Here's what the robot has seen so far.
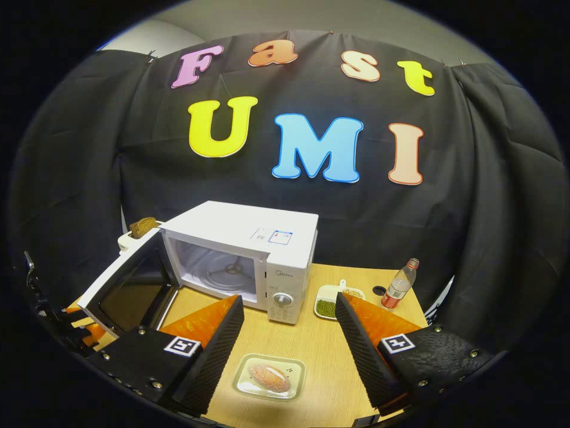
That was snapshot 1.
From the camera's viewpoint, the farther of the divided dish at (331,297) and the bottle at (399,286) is the divided dish.
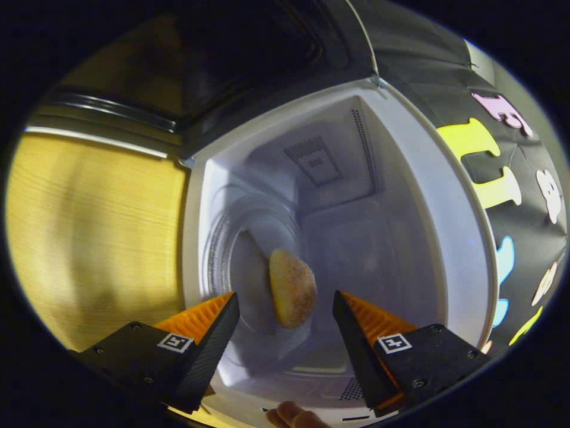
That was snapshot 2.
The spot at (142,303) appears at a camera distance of 11.9 cm.
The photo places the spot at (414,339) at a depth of 5.6 cm.
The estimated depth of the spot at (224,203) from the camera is 21.0 cm.
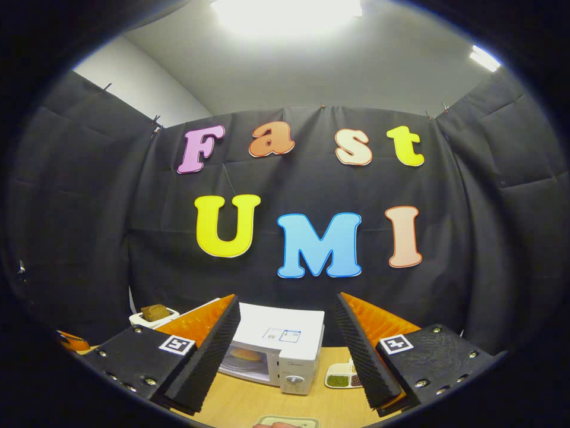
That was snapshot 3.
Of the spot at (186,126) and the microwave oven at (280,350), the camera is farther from the spot at (186,126).
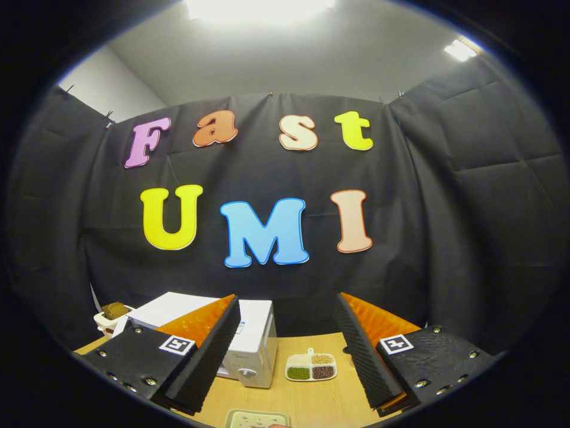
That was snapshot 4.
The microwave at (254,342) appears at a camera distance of 30.3 cm.
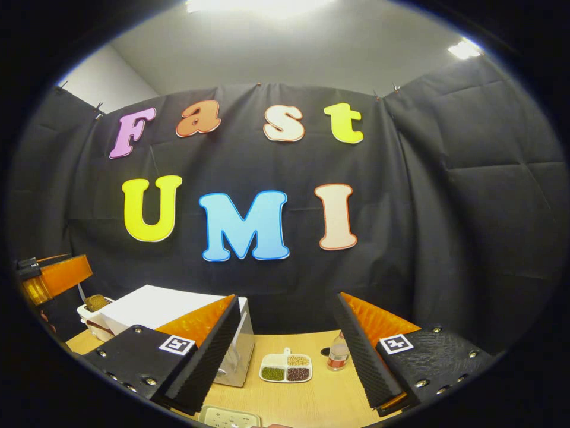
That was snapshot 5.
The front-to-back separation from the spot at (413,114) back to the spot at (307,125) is 20.9 cm.
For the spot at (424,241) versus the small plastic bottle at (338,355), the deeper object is the spot at (424,241).
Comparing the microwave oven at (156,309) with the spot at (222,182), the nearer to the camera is the microwave oven at (156,309).
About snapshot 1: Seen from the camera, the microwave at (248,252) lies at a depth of 36.1 cm.
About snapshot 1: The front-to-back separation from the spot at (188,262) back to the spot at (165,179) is 19.8 cm.
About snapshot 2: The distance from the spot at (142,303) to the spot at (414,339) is 21.0 cm.
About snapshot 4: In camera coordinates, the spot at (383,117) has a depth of 70.6 cm.
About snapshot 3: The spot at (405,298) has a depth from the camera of 54.6 cm.
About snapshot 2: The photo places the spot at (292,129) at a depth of 18.0 cm.
